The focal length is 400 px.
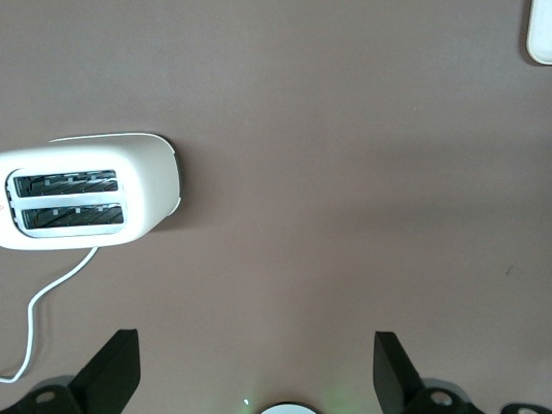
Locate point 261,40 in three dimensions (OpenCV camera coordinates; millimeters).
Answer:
(-22, -245, 584)

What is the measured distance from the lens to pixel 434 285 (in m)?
0.67

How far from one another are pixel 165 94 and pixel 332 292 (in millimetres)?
420

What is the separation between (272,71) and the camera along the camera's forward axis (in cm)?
59.4

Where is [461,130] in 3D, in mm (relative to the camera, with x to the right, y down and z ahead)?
(286, -118, 606)

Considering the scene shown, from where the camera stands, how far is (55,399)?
105 millimetres

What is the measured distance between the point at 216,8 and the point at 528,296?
2.248 feet

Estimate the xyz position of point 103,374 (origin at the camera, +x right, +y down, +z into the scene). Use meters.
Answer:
(-0.052, 0.051, 0.122)

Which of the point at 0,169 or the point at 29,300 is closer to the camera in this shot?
the point at 0,169

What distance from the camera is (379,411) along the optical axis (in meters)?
0.73

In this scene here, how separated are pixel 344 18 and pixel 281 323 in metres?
0.50

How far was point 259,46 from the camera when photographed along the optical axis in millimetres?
586

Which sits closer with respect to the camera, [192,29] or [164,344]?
[192,29]

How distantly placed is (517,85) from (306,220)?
1.243 feet

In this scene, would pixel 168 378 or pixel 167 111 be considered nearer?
pixel 167 111

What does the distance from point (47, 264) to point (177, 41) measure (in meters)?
0.43

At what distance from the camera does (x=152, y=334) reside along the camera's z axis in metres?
0.71

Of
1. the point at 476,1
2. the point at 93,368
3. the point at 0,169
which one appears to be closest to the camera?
the point at 93,368

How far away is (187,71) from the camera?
598 mm

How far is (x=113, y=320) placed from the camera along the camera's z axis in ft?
2.31

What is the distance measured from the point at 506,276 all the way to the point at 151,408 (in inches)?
26.69

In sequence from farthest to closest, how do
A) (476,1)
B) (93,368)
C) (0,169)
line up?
(476,1)
(0,169)
(93,368)

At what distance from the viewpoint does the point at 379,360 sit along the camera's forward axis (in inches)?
5.83
